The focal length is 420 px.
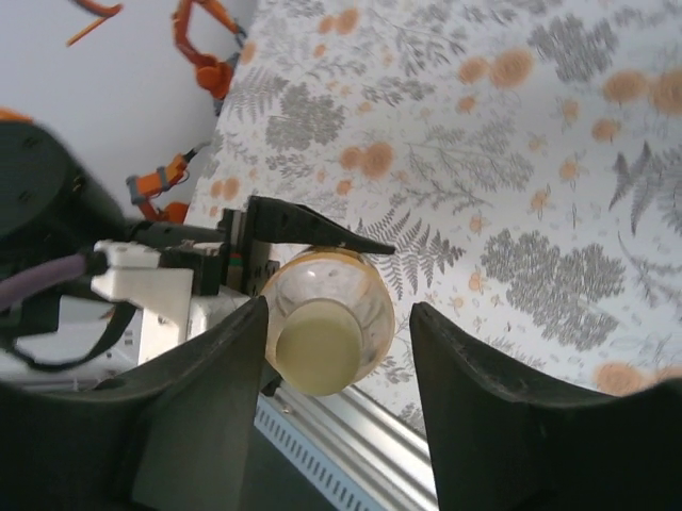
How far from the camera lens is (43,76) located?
595mm

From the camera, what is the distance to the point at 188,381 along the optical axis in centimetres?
7.6

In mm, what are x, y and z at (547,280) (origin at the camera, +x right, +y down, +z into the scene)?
(183, 24, 375)

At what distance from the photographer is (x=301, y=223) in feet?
0.766

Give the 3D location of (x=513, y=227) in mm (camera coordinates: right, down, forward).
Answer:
(163, -25, 400)

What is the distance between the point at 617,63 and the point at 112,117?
27.30 inches

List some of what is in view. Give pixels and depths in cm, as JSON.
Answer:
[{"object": "pale yellow cap", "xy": [318, 347], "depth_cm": 13.9}]

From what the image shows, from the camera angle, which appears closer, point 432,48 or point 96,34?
point 432,48

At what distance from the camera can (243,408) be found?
0.113m

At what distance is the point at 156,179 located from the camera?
2.512 feet

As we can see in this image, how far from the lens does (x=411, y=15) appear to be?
51.1 cm

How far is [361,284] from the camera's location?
0.170m

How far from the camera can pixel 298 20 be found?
64.3cm

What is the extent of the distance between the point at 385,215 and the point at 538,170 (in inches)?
6.73

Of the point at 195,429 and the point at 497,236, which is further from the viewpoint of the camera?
the point at 497,236

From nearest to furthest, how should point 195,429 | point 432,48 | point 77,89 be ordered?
point 195,429
point 432,48
point 77,89

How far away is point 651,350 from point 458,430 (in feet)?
1.049

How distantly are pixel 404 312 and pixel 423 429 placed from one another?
121mm
